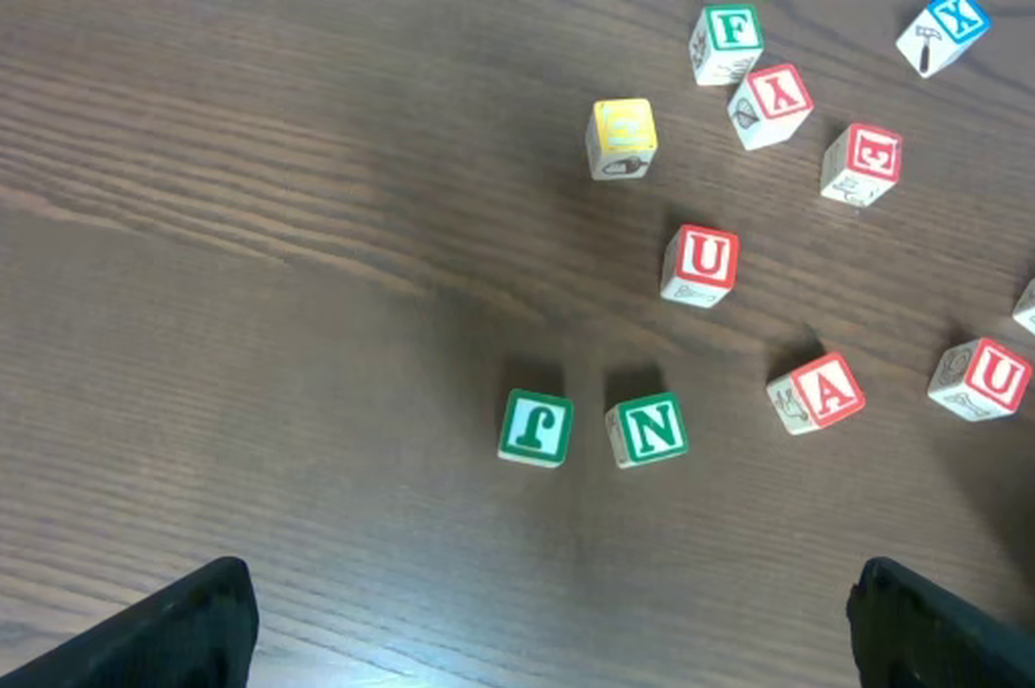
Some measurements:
would the yellow-topped cube at 620,138 be more than 0.01 m across
Format: JSON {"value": true}
Give me the depth of the yellow-topped cube at 620,138. In m, please. Format: JSON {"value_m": 0.342}
